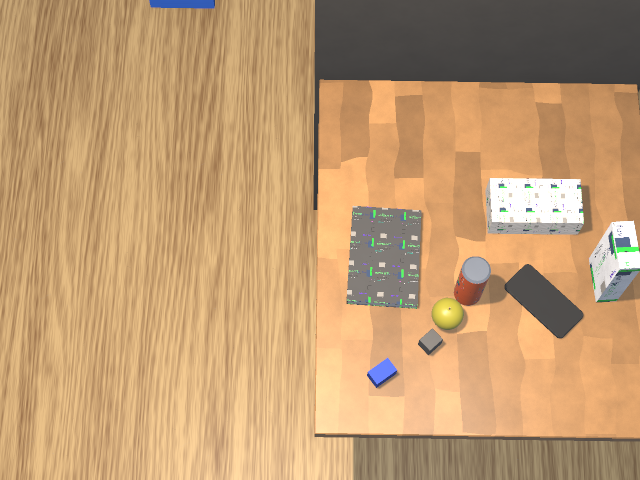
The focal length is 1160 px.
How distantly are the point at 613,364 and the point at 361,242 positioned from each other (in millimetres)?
527

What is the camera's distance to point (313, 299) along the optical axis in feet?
9.63

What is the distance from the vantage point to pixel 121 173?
10.039ft

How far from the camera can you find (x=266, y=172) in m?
3.06

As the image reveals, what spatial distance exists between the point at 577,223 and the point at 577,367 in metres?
0.27

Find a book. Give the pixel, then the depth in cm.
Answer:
(384, 257), 222.7 cm

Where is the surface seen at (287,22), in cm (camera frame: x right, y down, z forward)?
(-9.1, -60.7, 323.6)

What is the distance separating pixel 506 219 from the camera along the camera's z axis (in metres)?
2.21

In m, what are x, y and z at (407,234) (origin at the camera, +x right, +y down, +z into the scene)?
(0.169, -0.011, 2.245)

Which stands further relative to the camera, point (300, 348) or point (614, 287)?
point (300, 348)

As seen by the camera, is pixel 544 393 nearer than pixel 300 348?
Yes

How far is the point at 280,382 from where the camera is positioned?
9.362ft

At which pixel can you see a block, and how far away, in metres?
(382, 372), 2.134 metres

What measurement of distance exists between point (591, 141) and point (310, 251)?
888mm

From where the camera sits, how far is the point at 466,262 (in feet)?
6.90

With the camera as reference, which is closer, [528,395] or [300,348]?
[528,395]

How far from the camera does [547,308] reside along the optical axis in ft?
7.23

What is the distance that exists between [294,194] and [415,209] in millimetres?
800

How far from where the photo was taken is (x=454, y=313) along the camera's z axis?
7.052 feet
